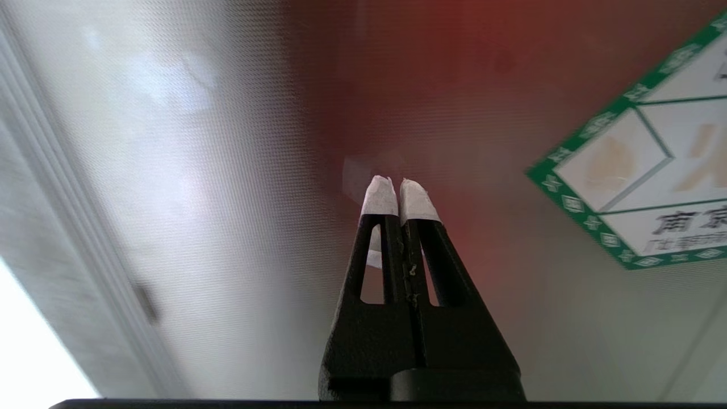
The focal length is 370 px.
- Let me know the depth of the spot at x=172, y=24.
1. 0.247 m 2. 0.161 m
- 1.
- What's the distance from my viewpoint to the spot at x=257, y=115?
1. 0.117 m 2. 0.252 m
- 2.
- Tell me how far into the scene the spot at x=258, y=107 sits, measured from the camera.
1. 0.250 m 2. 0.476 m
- 1.
